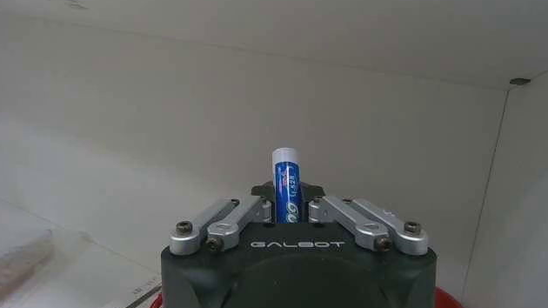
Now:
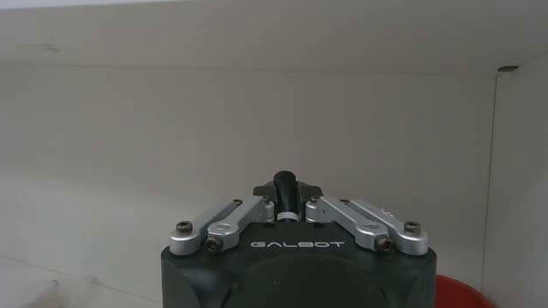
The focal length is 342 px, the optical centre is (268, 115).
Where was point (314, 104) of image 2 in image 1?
[321, 95]
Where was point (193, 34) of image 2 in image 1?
[211, 3]
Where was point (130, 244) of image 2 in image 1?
[125, 207]
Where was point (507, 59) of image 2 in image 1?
[519, 69]
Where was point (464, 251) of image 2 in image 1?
[449, 260]
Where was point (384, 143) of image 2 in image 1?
[384, 142]
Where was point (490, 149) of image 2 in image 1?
[490, 162]
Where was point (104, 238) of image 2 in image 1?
[101, 198]
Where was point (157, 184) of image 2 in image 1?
[158, 152]
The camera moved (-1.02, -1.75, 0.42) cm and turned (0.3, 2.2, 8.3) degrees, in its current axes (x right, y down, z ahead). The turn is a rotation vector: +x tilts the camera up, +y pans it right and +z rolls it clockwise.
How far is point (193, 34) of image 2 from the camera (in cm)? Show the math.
Same point in image 1: (211, 3)
Lens distortion: small
Without the rotation = (211, 3) rotated by (-0.3, -2.2, -8.3) degrees = (182, 14)
Disparity in y = 14 - 34 = -20 px
Pixels from centre = 14 - 115 = -101 px
Depth = (focal length · move down - pixels from centre · move ahead) / disparity = (342 · (-1.75) - (-101) · 0.42) / (-20) = (-598.5 - (-42.42)) / (-20) = -556.08 / (-20) = 27.8 cm
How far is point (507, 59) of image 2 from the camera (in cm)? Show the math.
Same point in image 1: (519, 69)
Lens distortion: small
Without the rotation = (519, 69) rotated by (-0.3, -2.2, -8.3) degrees = (490, 38)
Disparity in y = 38 - 59 = -21 px
Pixels from centre = 38 - 115 = -77 px
Depth = (focal length · move down - pixels from centre · move ahead) / disparity = (342 · (-1.75) - (-77) · 0.42) / (-21) = (-598.5 - (-32.34)) / (-21) = -566.16 / (-21) = 27.0 cm
